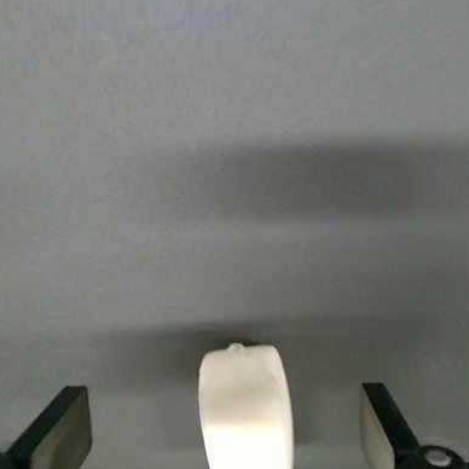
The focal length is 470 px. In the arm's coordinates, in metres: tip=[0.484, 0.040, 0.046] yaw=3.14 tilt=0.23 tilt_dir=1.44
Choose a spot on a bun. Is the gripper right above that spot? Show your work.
Bun: at (247, 424)
Spot straight below the gripper: (232, 376)
Offset right in the image ≈ 0.006 m
Offset up in the image ≈ -0.012 m
Image right, in the arm's axes = (cos(yaw), sin(yaw)) = (cos(3.14), sin(3.14)) = (-1.000, 0.002)
Image up, in the arm's axes = (-sin(yaw), cos(yaw)) = (-0.002, -1.000)
Move = offset right × image right + offset up × image up = 0.006 × (-1.000, 0.002) + (-0.012) × (-0.002, -1.000) = (-0.006, 0.012) m
Goal = tip + move = (0.484, 0.040) + (-0.006, 0.012) = (0.478, 0.052) m
Distance to move = √((-0.006)² + 0.012²) = 0.013 m
Lined up (within 0.02 m)? 0.013 < 0.02, so yes
